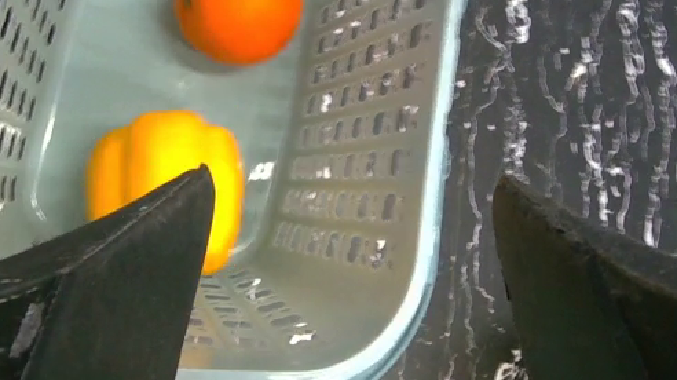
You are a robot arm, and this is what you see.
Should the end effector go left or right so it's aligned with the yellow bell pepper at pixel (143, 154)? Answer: My answer: left.
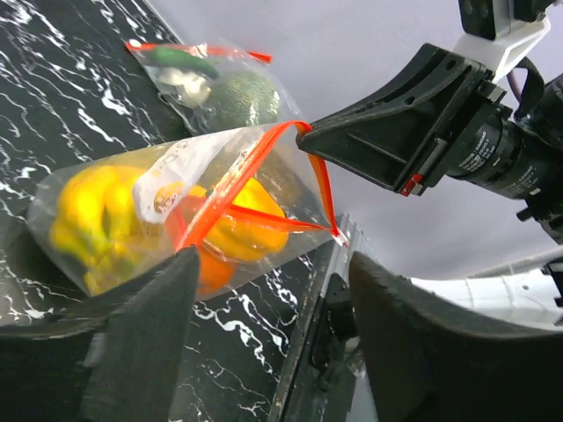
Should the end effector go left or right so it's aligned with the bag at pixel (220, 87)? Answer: My answer: left.
